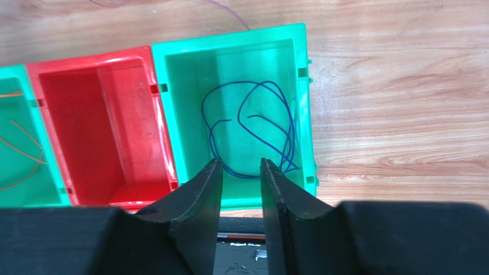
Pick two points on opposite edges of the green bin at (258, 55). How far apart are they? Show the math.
Physical span ≈ 11.8 cm
Edge pixels: (168, 128), (309, 109)
Span in pixels = √((309 − 168)² + (128 − 109)²) = 142 px
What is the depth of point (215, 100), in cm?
27.9
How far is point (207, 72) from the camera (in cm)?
27.1
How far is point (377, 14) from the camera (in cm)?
23.6
